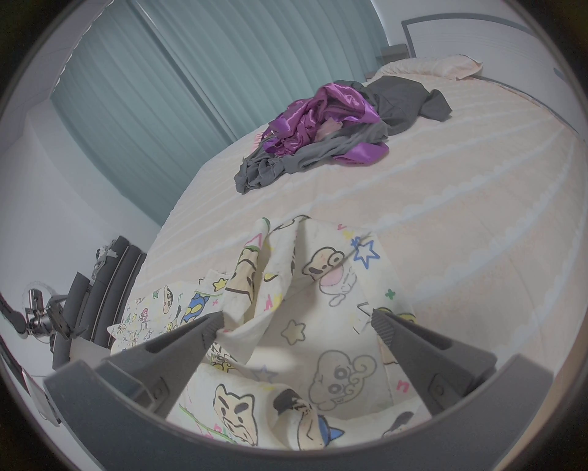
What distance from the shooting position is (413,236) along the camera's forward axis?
0.129m

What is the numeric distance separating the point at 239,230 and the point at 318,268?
0.173m

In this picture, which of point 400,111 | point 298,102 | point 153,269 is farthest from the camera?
point 153,269

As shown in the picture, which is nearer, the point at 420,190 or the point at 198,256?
the point at 420,190

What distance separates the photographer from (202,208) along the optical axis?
1.451ft

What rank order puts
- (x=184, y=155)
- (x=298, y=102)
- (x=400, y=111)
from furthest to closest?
(x=184, y=155), (x=298, y=102), (x=400, y=111)

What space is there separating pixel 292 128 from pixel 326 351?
312 mm

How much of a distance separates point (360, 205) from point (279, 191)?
0.507 feet

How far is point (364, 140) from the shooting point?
215 mm

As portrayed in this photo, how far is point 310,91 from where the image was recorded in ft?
3.544

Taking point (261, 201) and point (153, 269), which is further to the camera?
point (153, 269)

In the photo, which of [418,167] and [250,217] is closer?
[418,167]

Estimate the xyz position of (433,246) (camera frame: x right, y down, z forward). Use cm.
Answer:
(12.5, 1.0, 11.4)

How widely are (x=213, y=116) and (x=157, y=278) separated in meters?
1.464

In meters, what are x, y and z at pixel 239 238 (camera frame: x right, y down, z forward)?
(-0.087, 0.004, 0.249)

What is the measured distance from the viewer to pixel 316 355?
103 millimetres

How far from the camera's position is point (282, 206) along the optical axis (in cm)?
24.9

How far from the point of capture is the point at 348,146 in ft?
0.727

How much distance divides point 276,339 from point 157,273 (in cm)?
40.7

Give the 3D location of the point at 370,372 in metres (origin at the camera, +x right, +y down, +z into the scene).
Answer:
(0.052, 0.092, 0.080)

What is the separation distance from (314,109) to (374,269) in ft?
0.834

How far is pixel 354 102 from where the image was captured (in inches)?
6.99

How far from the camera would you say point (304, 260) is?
0.472 feet
